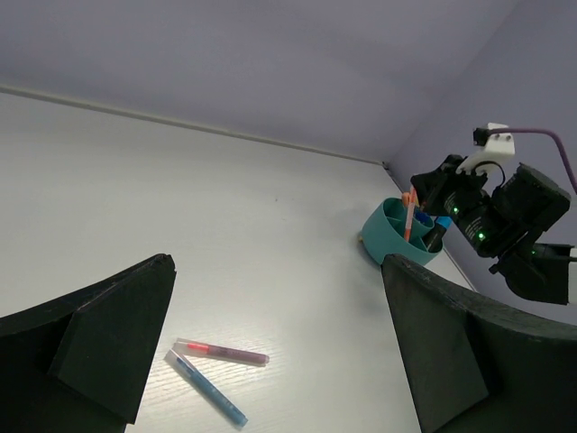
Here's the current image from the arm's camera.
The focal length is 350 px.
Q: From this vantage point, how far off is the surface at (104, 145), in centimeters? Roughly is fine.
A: 58 cm
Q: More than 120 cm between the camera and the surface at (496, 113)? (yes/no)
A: no
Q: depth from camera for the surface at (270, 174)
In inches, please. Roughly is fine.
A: 30 in
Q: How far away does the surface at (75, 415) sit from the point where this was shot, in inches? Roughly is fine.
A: 3 in
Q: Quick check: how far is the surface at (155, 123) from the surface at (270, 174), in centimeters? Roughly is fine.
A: 25 cm
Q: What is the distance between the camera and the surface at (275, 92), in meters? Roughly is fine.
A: 0.79 m
